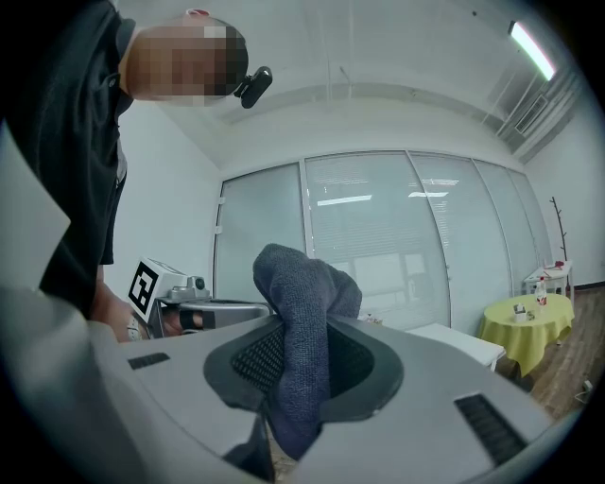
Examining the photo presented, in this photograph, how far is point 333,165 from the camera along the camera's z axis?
48.80 inches

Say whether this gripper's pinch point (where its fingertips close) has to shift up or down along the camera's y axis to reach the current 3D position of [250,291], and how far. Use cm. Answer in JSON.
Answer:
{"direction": "down", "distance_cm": 36.3}

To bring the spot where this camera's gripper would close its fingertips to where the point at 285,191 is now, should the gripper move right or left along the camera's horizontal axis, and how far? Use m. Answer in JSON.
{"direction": "left", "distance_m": 0.145}

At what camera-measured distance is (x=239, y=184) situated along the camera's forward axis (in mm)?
1398

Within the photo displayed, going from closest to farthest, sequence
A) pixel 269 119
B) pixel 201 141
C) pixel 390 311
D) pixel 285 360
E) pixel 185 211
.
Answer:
pixel 285 360 → pixel 390 311 → pixel 185 211 → pixel 201 141 → pixel 269 119

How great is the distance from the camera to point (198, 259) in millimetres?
1101

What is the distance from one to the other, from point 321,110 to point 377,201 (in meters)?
1.479

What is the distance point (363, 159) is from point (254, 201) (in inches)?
44.15

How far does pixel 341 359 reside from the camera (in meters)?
0.067

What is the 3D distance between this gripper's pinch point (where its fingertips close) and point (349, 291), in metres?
0.049

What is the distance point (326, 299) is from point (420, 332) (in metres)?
1.152

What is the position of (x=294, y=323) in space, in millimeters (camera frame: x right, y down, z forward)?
(-5, 50, 81)

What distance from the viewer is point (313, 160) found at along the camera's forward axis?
1.296 m

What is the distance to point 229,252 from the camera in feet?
4.086

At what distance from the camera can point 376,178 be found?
3.707 ft

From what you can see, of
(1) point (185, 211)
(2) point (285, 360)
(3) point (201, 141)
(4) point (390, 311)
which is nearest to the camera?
(2) point (285, 360)

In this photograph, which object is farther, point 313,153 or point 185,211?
point 313,153

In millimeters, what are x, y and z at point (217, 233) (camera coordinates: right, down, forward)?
(-850, -92, 1313)

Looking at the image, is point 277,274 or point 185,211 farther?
point 185,211

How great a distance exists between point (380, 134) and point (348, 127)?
0.365m

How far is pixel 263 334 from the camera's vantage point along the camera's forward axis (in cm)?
6.9

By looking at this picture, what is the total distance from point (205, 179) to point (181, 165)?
30.0cm

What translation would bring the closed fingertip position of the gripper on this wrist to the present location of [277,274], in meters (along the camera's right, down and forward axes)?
(-0.010, -0.031, -0.012)

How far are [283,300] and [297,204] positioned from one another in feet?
3.836

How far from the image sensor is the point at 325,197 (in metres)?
1.182

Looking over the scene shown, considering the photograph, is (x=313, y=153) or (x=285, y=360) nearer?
(x=285, y=360)

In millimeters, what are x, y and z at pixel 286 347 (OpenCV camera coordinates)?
(-10, 66, 77)
